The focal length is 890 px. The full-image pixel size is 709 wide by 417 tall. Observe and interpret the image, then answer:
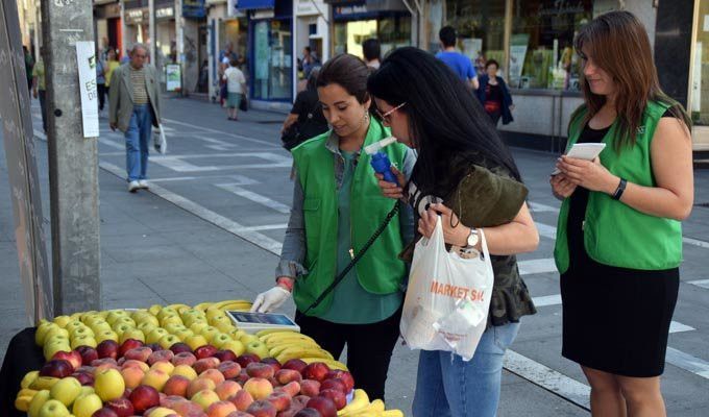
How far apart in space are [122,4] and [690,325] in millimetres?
40240

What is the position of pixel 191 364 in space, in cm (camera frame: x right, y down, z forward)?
(-52, 50, 284)

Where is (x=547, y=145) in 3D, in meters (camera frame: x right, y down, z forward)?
(3.68, -1.20, 16.92)

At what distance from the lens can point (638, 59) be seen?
301 centimetres

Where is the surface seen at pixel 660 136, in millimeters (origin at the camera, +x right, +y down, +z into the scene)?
(1033, -245, 3002)

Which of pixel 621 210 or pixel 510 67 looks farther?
pixel 510 67

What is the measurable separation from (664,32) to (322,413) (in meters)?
13.8

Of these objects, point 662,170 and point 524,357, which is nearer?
point 662,170

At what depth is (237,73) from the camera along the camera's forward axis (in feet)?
80.3

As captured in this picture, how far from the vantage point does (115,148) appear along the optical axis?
16.5 m

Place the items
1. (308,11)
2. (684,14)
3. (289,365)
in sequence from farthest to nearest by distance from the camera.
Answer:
(308,11) → (684,14) → (289,365)

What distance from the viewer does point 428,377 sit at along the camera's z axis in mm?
3111

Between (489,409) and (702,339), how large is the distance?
3.40 m

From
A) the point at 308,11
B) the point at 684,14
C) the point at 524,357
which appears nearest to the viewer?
the point at 524,357

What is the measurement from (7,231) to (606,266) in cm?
720

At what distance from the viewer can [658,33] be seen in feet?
48.9

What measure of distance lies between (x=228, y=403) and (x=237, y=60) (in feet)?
88.6

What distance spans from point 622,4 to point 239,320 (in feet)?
44.5

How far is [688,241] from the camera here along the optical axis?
8805mm

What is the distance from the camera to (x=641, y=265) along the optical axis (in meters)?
3.07

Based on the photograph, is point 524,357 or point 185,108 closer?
point 524,357

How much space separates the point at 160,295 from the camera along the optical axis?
659 cm

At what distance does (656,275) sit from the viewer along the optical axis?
3.10 meters
